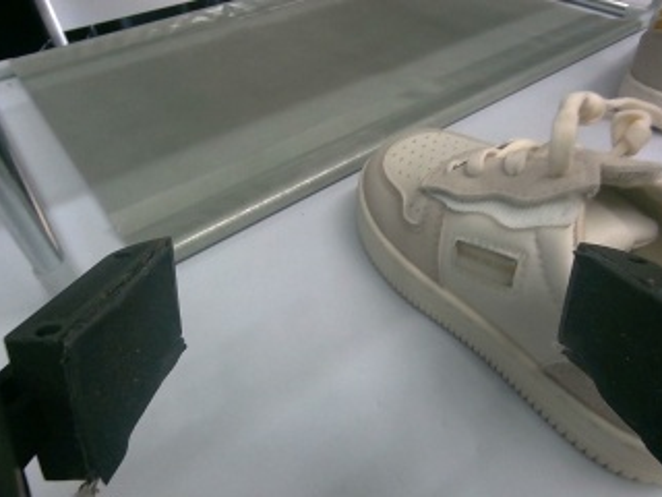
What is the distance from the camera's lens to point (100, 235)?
21.3 centimetres

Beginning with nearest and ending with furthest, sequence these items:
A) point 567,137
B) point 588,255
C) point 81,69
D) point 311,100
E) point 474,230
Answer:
point 588,255 < point 567,137 < point 474,230 < point 311,100 < point 81,69

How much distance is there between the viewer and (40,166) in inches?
10.06

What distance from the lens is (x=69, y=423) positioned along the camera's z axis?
0.210ft

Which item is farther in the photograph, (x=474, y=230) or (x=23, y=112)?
(x=23, y=112)

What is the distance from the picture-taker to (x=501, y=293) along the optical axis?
136mm

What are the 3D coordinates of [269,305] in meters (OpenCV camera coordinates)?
(-0.025, 0.023, 0.183)

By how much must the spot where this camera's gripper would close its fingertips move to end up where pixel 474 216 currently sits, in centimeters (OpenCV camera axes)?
(3.7, -1.8, 3.0)

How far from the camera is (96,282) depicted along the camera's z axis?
7.8 centimetres

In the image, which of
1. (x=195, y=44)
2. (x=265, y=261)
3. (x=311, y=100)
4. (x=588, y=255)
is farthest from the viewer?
(x=195, y=44)

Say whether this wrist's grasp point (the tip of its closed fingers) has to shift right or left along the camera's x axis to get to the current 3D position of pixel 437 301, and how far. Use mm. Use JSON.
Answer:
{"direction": "right", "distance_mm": 29}

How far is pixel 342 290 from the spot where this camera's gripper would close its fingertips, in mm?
74

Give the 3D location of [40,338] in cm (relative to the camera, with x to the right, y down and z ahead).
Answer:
(-4.0, 1.2, 6.2)

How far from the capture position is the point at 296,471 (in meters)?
0.137

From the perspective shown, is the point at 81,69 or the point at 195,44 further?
the point at 195,44

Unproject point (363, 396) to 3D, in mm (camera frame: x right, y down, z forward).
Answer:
(11, 51, 154)

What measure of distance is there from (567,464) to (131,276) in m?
0.136

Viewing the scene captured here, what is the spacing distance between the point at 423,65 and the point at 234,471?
29.6 centimetres

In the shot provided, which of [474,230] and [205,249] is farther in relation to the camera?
[205,249]

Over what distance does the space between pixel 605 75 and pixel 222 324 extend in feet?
1.036

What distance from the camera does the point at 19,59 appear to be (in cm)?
34.2

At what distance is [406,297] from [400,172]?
0.050m

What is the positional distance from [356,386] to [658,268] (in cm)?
10.1

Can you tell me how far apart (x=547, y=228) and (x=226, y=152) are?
0.608 feet

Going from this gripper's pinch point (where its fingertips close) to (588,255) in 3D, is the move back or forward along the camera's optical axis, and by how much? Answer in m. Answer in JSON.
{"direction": "back", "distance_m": 0.028}

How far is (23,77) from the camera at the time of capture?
333 mm

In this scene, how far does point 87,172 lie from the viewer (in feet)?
0.813
